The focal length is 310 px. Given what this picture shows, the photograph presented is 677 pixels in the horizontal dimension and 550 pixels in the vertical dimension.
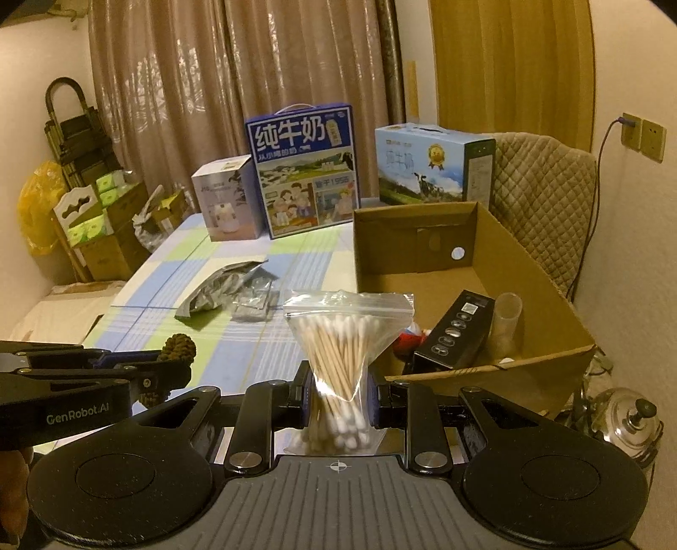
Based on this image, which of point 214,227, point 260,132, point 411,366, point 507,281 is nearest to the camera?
point 411,366

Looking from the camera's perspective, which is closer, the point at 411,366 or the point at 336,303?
the point at 336,303

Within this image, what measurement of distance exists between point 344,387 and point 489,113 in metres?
0.846

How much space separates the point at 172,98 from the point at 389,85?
4.003 ft

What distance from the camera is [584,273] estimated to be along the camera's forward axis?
2.638ft

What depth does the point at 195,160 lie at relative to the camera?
1646mm

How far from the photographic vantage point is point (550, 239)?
78.2cm

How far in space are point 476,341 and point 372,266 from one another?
0.884ft

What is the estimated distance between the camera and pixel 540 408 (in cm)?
25.9

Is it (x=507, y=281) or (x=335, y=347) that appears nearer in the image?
(x=335, y=347)

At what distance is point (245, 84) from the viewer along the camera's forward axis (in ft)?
4.387

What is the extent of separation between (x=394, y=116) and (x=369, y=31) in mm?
475

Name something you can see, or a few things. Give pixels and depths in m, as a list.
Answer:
- black carton (455, 334): 0.321 m
- open cardboard box (546, 288): 0.299 m

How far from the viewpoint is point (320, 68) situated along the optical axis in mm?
1308

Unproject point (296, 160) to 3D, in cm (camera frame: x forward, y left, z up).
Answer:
(63.4, 8.9, 28.3)

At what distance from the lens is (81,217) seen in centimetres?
114.6

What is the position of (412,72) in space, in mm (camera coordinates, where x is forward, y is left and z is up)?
(904, -264, 778)

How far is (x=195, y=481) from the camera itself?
4.7cm
